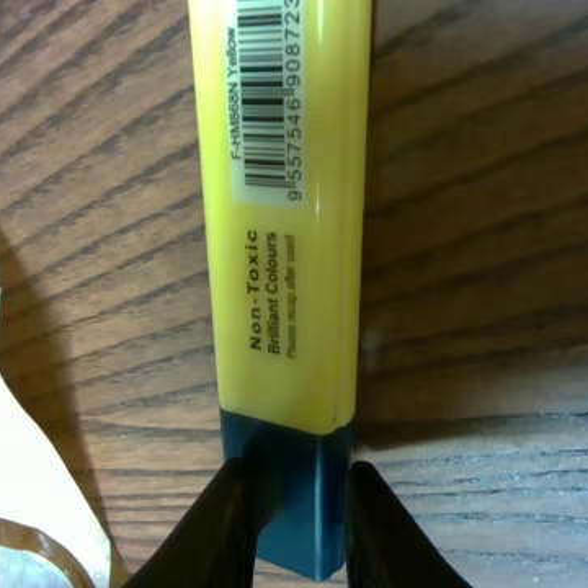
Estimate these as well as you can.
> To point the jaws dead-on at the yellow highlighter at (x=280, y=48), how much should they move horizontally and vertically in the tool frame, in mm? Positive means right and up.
-3, 71
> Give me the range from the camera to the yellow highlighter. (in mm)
68
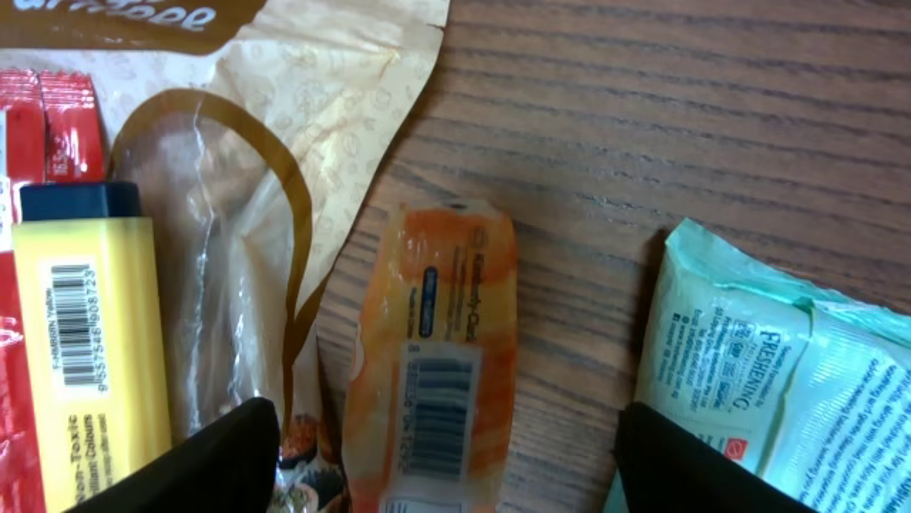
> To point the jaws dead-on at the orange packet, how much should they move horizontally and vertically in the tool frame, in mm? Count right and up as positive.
-3, 11
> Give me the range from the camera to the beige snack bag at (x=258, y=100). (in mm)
108
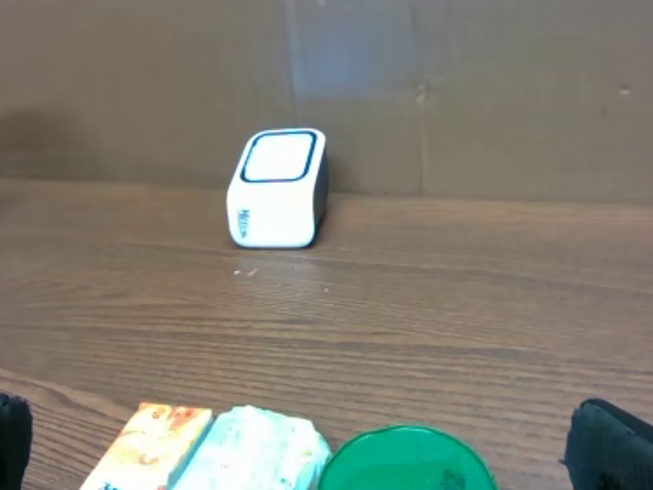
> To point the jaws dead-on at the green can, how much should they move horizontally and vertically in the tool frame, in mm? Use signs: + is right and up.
39, -102
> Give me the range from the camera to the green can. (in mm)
205
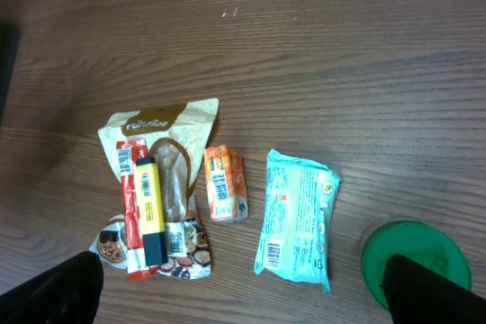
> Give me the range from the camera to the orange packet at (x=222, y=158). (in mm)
294
